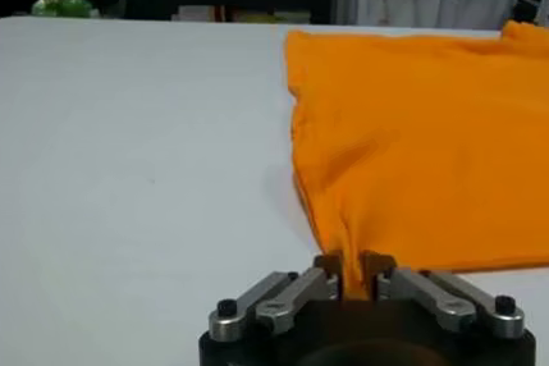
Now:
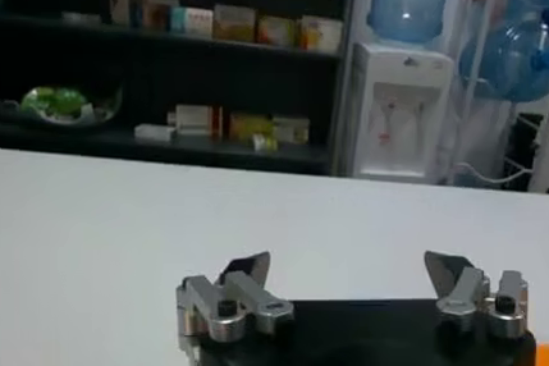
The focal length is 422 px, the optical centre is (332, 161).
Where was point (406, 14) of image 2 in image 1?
out of view
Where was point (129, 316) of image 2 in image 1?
[168, 99]
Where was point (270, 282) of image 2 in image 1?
[272, 81]
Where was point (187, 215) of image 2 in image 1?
[202, 50]
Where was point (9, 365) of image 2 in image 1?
[92, 120]
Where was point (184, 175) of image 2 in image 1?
[196, 28]
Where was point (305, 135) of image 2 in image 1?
hidden
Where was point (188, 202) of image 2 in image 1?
[202, 43]
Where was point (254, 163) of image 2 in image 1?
hidden
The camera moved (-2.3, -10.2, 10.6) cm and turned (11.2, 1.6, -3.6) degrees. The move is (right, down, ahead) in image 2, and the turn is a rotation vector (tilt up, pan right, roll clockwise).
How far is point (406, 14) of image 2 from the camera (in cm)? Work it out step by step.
Same point in image 1: out of view, so can't triangulate
Estimated depth ≈ 142.0 cm
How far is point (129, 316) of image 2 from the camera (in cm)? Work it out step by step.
Same point in image 1: (168, 99)
Lens distortion: small
With the camera's turn undone = (168, 99) rotated by (-11.2, -1.6, 3.6) degrees = (158, 171)
Shift in y = 171 − 316 = -145 px
Pixels from centre = 171 − 161 = 10 px
Depth = (focal length × move down − pixels from centre × move ahead) ÷ shift = (422 × (-10.2) − 10 × 10.6) ÷ (-145) = (-4304.4 − 106) ÷ (-145) = -4410.4 ÷ (-145) = 30.4 cm
